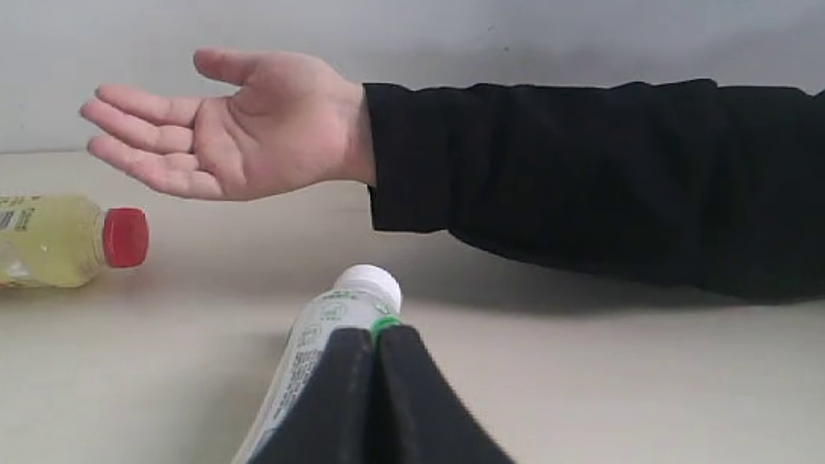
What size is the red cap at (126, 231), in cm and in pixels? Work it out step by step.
True size: about 3.8 cm
Opposite edges: (126, 209), (126, 266)
Apparent size = 266 - 209 = 57 px
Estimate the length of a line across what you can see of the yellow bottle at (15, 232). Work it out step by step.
True size: about 5.9 cm
Opposite edges: (14, 196), (17, 285)
Apparent size = sqrt((17 - 14)^2 + (285 - 196)^2) = 89 px
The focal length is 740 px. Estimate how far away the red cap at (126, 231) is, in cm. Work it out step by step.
Distance from the camera = focal length * true size / apparent size = 740 * 3.8 / 57 = 49.3 cm
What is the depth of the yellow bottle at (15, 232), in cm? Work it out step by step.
Distance from the camera = focal length * true size / apparent size = 740 * 5.9 / 89 = 49.1 cm
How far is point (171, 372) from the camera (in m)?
0.43
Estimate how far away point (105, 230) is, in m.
0.49
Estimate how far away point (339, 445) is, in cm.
8.2
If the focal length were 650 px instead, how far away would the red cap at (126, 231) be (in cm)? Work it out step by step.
Distance from the camera = focal length * true size / apparent size = 650 * 3.8 / 57 = 43.3 cm
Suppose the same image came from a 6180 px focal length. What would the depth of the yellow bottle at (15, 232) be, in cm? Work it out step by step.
Distance from the camera = focal length * true size / apparent size = 6180 * 5.9 / 89 = 409.7 cm
